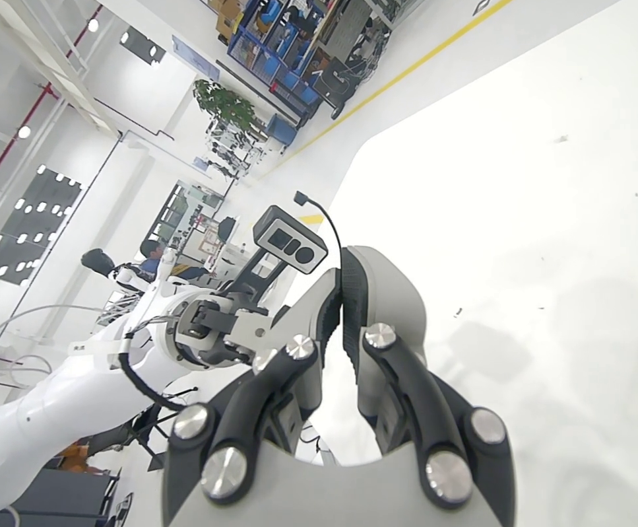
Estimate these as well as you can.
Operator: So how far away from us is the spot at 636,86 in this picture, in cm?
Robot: Approx. 24.6 centimetres
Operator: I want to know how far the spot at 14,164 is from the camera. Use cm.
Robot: Approx. 533.4 centimetres
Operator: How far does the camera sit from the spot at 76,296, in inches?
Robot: Approx. 219.5 inches
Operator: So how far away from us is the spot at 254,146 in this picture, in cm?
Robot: Approx. 557.6 centimetres
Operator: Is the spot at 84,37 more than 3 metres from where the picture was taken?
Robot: Yes
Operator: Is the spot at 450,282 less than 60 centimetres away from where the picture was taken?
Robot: Yes
